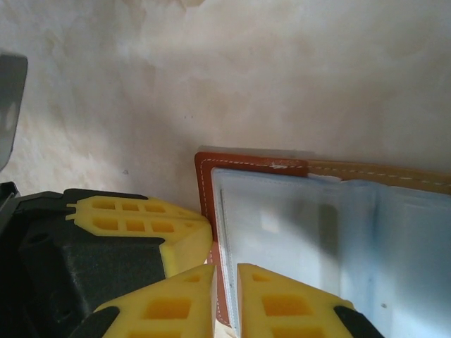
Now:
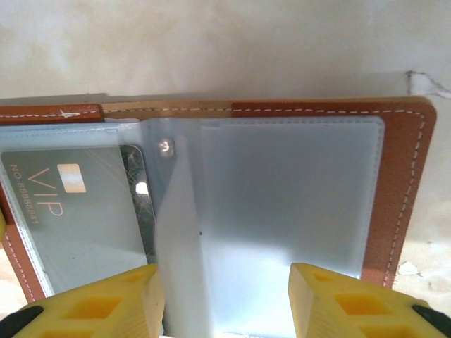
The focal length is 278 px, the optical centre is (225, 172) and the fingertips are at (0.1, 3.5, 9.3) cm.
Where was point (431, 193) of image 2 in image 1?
out of view
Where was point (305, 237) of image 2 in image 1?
out of view
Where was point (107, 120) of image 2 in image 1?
[310, 176]
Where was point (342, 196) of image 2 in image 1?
out of view
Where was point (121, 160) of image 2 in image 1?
[317, 214]
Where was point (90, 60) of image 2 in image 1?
[303, 123]
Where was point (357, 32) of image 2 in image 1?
out of view
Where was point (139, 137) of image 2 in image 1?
[339, 196]
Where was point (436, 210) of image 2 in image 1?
out of view
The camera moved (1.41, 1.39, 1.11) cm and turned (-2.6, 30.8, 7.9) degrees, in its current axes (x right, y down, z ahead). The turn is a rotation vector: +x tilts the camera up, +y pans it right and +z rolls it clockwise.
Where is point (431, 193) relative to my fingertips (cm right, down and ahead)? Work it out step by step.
In image 1: out of view, so can't triangulate
Depth ≈ 9.8 cm
Right of the camera ≈ 7.4 cm
Down from the camera ≈ 0.8 cm
Offset = (right, down, depth) - fingertips = (7.4, 0.8, 9.8) - (0.1, 3.5, 9.3) = (7.3, -2.7, 0.5) cm
Between the fingers? no
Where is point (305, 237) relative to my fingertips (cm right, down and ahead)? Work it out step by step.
In image 1: out of view, so can't triangulate
Depth ≈ 10.4 cm
Right of the camera = (x - centre x) · depth / focal length = (305 - 225) · 10.4 / 278 = 3.0 cm
Down from the camera = (y - centre y) · depth / focal length = (237 - 172) · 10.4 / 278 = 2.4 cm
Offset = (right, down, depth) - fingertips = (3.0, 2.4, 10.4) - (0.1, 3.5, 9.3) = (2.9, -1.1, 1.1) cm
Between the fingers? maybe
